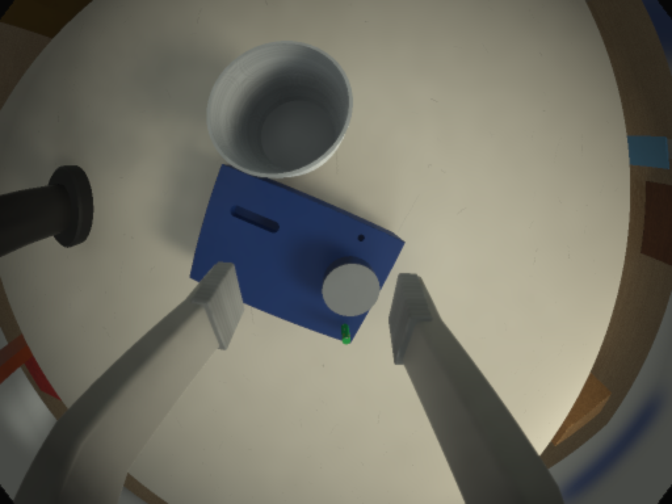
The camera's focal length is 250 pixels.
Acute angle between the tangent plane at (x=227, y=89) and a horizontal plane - 89°
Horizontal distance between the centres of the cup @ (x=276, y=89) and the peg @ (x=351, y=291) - 105 millimetres
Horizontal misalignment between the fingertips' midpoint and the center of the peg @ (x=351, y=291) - 29 millimetres
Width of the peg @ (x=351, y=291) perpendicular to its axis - 35 millimetres
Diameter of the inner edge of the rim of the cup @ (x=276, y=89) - 61 millimetres
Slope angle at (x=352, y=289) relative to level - 0°
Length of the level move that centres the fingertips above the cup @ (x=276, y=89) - 79 millimetres
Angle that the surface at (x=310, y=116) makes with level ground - 0°
